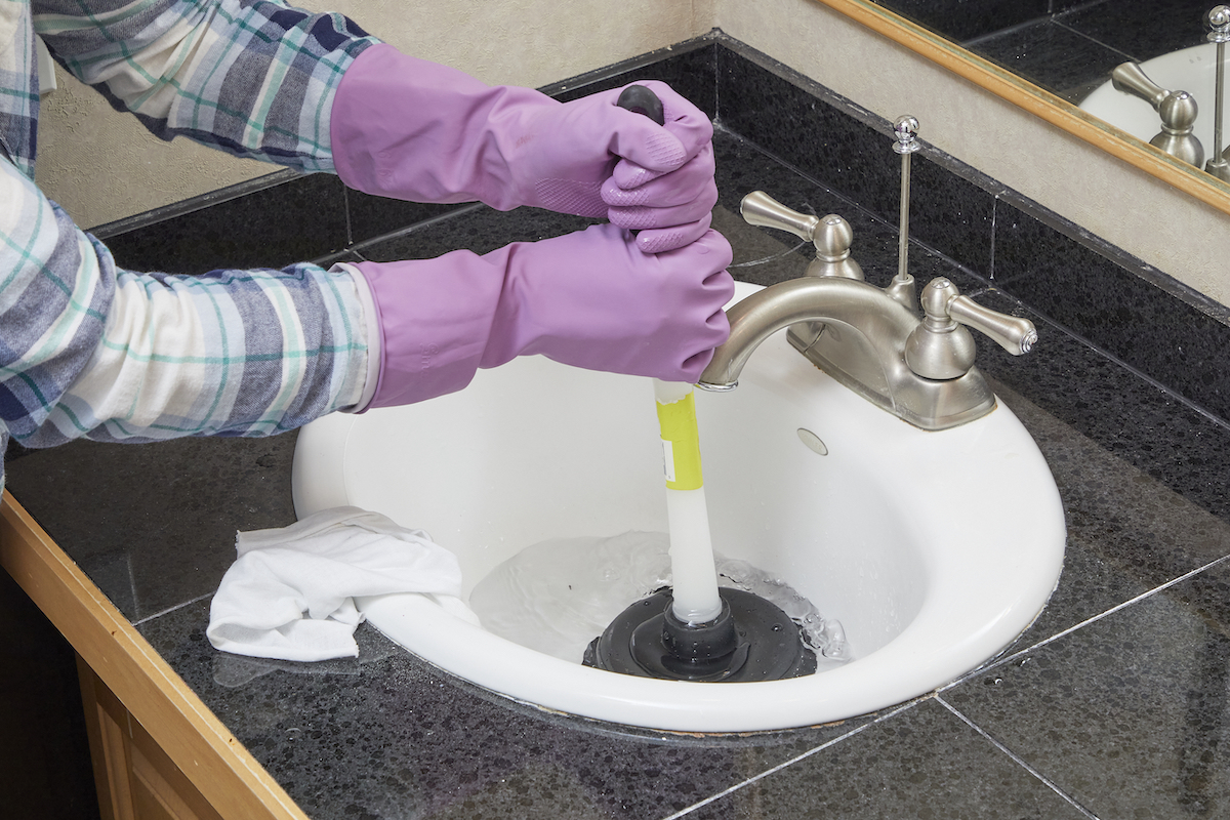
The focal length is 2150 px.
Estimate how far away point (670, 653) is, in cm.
138.1
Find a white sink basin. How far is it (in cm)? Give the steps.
Position in the image: (768, 506)
Opposite edges: (294, 482), (1057, 562)
Span in the image = sqrt((1057 - 294)^2 + (562 - 482)^2) = 767 px
Real span: about 49.3 cm
Distance = focal length * real span / span in the image = 2150 * 49.3 / 767 = 138.2 cm
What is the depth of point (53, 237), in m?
1.05
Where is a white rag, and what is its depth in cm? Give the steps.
Position in the image: (324, 583)
Opposite edges: (210, 615), (451, 554)
Span in the image = sqrt((451 - 210)^2 + (615 - 554)^2) = 249 px
Real span: about 14.2 cm
Distance = focal length * real span / span in the image = 2150 * 14.2 / 249 = 122.6 cm
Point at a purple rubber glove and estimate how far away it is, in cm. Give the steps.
Position in the image: (522, 148)
Opposite edges: (333, 115), (713, 185)
Span in the image = sqrt((713 - 333)^2 + (185 - 115)^2) = 386 px
Real span: about 21.8 cm
Distance = focal length * real span / span in the image = 2150 * 21.8 / 386 = 121.4 cm
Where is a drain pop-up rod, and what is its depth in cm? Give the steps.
Position in the image: (903, 245)
Opposite edges: (903, 303), (905, 115)
Span in the image = sqrt((905 - 903)^2 + (303 - 115)^2) = 188 px
Real span: about 12.1 cm
Distance = focal length * real span / span in the image = 2150 * 12.1 / 188 = 138.4 cm
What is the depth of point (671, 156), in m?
1.11
